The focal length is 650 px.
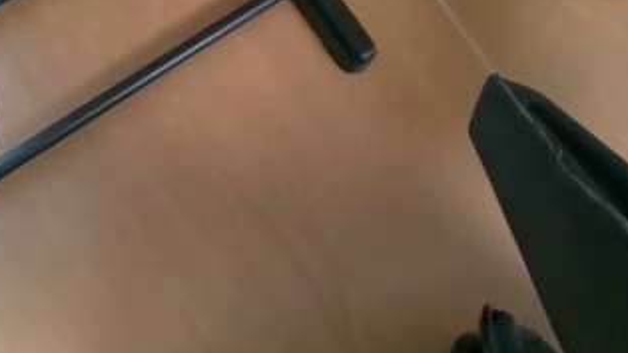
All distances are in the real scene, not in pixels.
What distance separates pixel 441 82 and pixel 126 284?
421mm

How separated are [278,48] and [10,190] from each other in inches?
13.18

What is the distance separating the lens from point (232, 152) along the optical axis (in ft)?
2.359

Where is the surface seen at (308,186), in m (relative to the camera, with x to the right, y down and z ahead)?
(-0.010, 0.010, 0.736)

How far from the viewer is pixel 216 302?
0.696 meters

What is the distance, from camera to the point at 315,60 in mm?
755

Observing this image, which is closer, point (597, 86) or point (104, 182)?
point (104, 182)

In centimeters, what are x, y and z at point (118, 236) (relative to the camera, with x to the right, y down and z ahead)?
(-20.7, 6.4, 67.8)

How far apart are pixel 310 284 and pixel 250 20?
11.69 inches

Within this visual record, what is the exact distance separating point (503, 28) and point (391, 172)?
0.737 feet

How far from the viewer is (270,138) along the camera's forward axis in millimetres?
731

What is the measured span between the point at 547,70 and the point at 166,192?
468 millimetres

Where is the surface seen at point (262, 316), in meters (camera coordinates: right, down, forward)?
(-0.057, 0.146, 0.706)

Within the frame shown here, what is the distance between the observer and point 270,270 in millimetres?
715

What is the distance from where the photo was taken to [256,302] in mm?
706

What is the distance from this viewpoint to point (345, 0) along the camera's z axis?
2.535 feet

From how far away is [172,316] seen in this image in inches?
26.88

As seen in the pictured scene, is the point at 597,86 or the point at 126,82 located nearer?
the point at 126,82

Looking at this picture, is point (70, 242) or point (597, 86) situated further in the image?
point (597, 86)

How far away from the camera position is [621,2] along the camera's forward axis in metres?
0.862

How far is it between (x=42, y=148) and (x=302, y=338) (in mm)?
339
